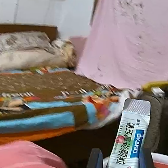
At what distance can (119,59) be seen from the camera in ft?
5.163

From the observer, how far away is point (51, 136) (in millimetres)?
716

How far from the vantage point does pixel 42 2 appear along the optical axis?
255.1cm

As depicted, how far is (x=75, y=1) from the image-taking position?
2397 mm

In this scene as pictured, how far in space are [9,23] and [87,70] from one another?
55.55 inches

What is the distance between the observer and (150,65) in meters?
1.316

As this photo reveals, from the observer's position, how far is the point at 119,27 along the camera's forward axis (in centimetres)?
160.4

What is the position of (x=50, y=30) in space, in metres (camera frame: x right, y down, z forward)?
(-0.502, -0.772, 2.655)

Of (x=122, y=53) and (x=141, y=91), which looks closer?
(x=141, y=91)

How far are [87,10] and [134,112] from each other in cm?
215.3

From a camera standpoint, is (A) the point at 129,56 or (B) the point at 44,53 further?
(B) the point at 44,53

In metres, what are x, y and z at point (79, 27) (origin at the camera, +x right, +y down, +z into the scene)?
(-0.074, -0.699, 2.276)

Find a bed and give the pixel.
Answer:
[5, 97]

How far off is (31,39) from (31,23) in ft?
1.888

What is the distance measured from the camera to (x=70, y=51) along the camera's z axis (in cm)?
230.0

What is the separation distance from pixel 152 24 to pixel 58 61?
1.220 m

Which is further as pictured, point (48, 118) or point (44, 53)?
point (44, 53)

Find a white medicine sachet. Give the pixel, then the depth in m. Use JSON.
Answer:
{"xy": [130, 146], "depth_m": 0.119}

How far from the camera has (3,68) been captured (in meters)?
1.846
